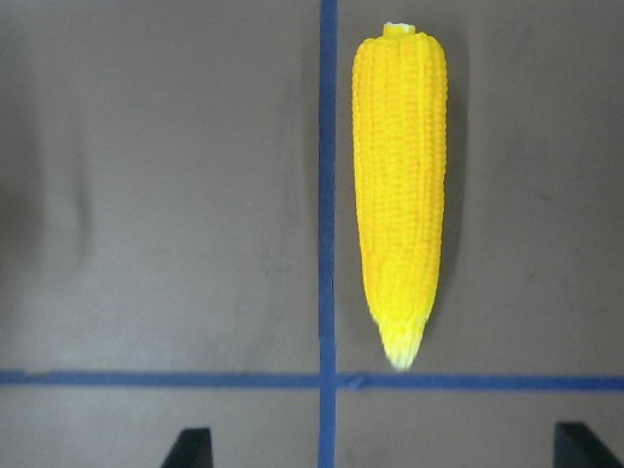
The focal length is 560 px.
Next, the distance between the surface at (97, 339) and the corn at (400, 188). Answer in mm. ~209 mm
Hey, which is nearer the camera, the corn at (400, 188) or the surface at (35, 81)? the corn at (400, 188)
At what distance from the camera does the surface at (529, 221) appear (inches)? ~12.8 in
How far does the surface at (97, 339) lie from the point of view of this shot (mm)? ~352 mm
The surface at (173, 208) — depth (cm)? ~33.9 cm
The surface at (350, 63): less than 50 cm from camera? yes
